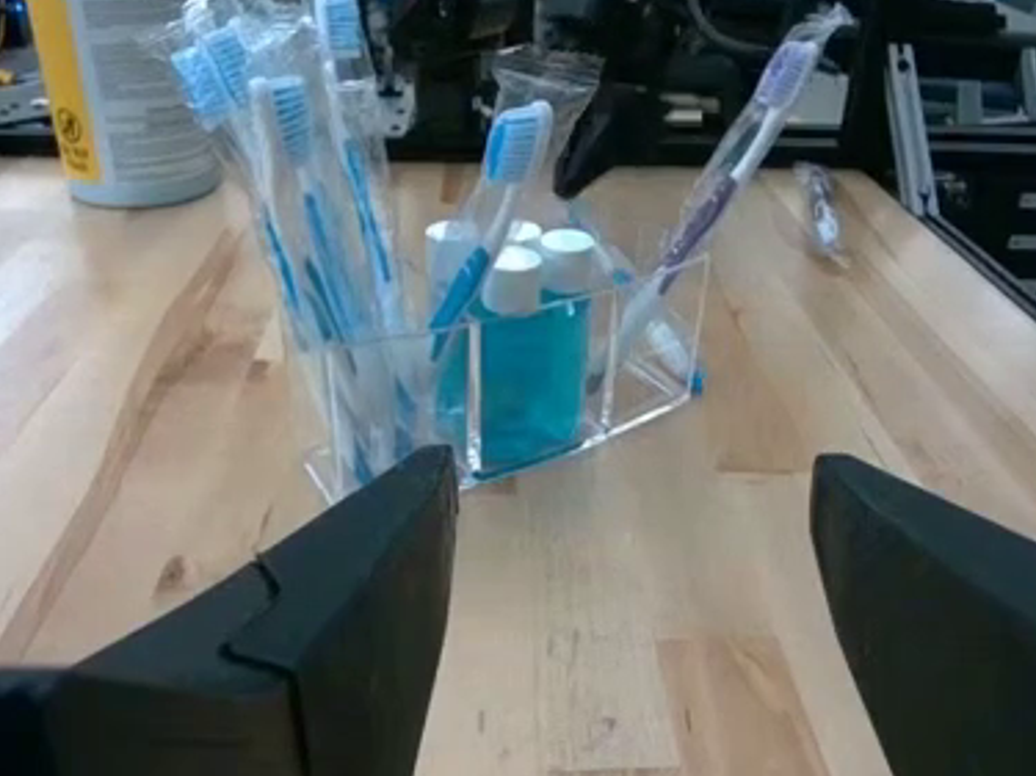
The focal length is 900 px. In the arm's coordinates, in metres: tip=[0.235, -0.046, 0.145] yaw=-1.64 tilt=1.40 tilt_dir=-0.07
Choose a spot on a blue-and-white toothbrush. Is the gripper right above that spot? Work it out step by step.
Blue-and-white toothbrush: pixel (520, 139)
Where the gripper would land: below the image
Gap right in the image ≈ -0.022 m
Gap up in the image ≈ 0.186 m
Image right, in the arm's axes = (cos(yaw), sin(yaw)) = (cos(-1.64), sin(-1.64)) = (-0.069, -0.998)
Image up, in the arm's axes = (-sin(yaw), cos(yaw)) = (0.998, -0.069)
Move = gap right * image right + gap up * image up = -0.022 * (-0.069, -0.998) + 0.186 * (0.998, -0.069) = (0.187, 0.009) m
Goal = tip + move = (0.235, -0.046) + (0.187, 0.009) = (0.422, -0.037) m
Distance to move = sqrt(0.187^2 + 0.009^2) = 0.187 m
Lined up (within 0.02 m)? 0.187 >= 0.02, so no
